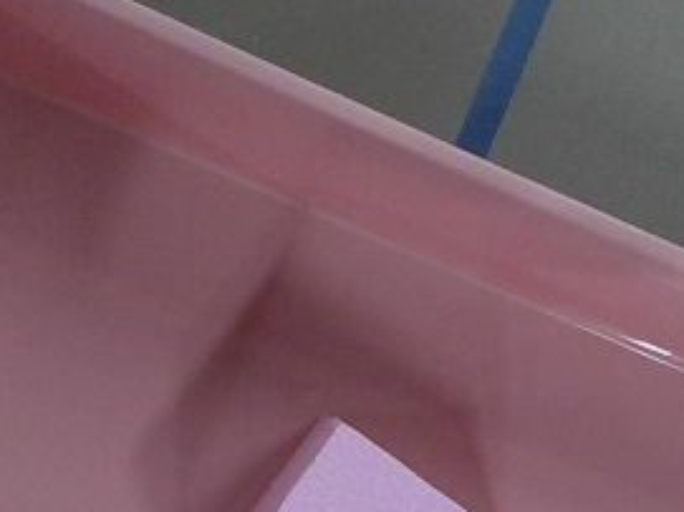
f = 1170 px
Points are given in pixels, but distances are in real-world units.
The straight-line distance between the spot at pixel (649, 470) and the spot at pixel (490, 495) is 45 millimeters.
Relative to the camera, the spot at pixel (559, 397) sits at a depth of 319 millimeters.
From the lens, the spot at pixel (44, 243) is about 314 millimeters away.
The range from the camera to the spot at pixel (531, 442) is 318 millimeters.
